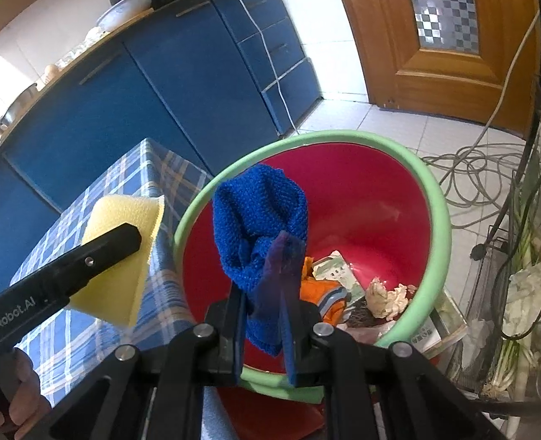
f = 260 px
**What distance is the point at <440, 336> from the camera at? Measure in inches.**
That's 11.6 in.

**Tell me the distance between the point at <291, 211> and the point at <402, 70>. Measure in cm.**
Roughly 108.4 cm.

